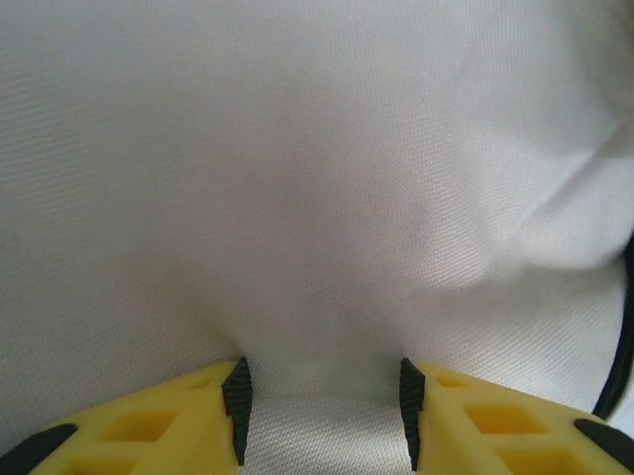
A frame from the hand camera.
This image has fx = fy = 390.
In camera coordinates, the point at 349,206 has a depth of 4.1 inches.
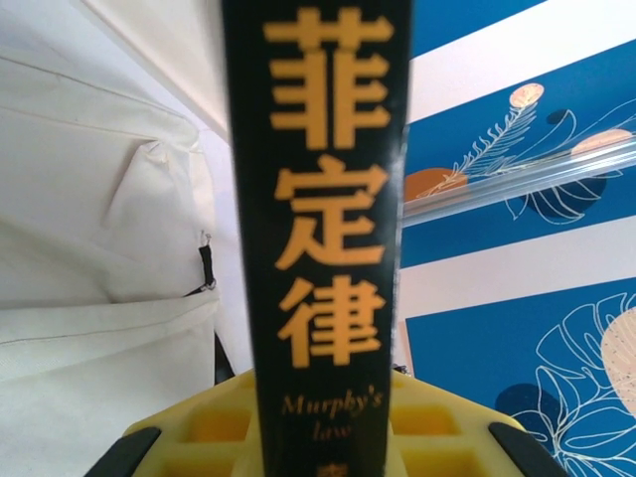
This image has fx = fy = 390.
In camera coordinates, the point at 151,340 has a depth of 12.9 inches.
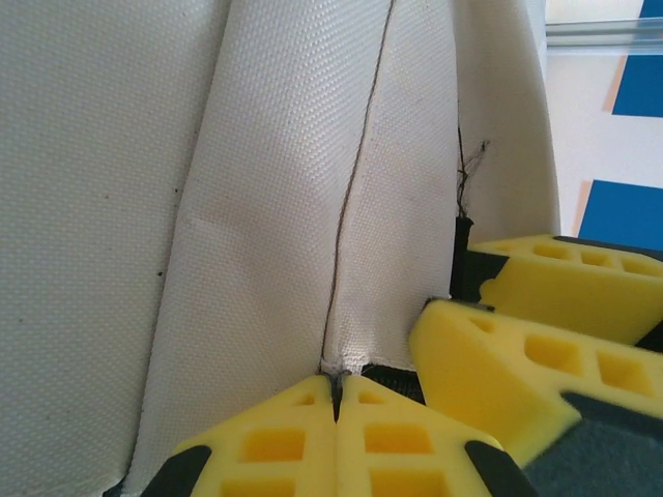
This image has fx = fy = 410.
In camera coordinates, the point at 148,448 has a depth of 3.2 inches.
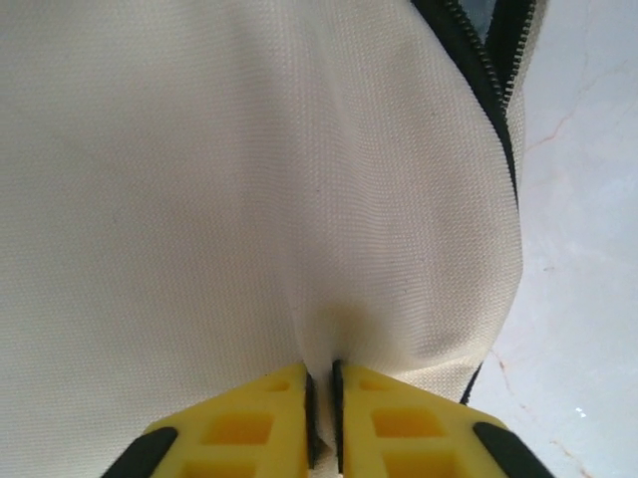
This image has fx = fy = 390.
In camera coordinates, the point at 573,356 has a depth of 6.0 inches.
